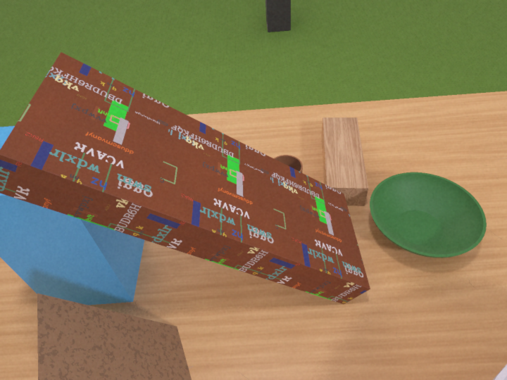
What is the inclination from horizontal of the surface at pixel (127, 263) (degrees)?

90 degrees

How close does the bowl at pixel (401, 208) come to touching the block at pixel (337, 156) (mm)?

6 millimeters

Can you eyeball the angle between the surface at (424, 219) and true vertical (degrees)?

90 degrees

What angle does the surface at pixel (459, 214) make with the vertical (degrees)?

50 degrees

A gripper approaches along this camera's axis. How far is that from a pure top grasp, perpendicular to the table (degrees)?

43 degrees

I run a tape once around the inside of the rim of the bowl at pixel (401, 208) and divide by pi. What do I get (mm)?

92 millimeters

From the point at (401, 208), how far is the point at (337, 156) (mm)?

81 millimeters

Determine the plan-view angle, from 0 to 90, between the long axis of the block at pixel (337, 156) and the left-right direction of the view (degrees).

85 degrees

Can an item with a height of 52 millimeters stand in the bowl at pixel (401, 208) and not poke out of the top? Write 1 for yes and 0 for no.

0

